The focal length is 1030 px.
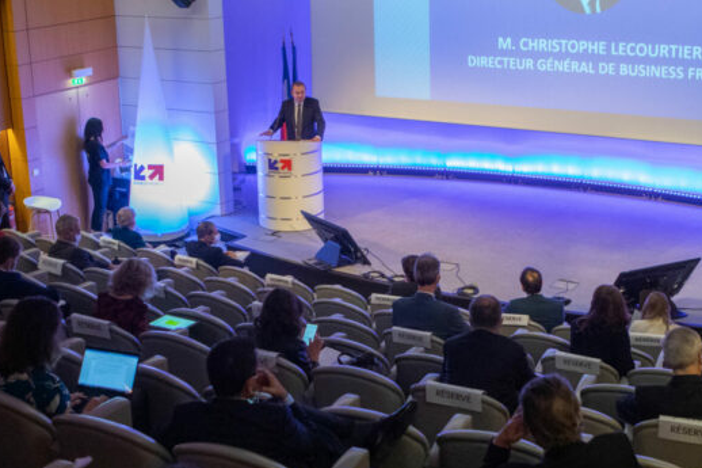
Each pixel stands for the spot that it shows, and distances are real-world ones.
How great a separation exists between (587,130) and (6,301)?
7.95m

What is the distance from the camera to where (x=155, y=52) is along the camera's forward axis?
12.6 metres

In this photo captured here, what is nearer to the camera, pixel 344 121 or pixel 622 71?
pixel 622 71

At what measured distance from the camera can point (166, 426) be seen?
374cm

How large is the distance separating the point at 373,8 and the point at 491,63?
1734 mm

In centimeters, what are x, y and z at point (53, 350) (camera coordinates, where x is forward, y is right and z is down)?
(372, -105, 41)

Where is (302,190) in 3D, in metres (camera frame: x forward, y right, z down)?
(11.57, -0.53, -0.49)

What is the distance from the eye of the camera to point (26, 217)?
38.5ft

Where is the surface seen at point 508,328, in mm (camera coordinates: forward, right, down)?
(6120, 936, 560)

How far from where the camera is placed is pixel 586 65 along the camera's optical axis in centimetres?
1168

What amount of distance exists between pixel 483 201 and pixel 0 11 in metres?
5.94

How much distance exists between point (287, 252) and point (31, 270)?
162 inches

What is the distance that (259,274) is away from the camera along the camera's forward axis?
10904 mm

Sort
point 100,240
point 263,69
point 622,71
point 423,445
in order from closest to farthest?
point 423,445, point 100,240, point 622,71, point 263,69

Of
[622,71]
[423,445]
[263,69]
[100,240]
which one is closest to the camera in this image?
[423,445]

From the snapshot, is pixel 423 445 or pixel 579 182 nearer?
pixel 423 445

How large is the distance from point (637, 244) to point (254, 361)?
26.0 feet

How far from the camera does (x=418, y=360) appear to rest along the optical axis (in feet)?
16.4

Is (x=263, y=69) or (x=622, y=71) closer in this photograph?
(x=622, y=71)

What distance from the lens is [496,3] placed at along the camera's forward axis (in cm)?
1207

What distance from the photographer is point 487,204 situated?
12.4m

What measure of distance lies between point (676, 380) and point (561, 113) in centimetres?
819

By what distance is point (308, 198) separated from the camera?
38.1 ft
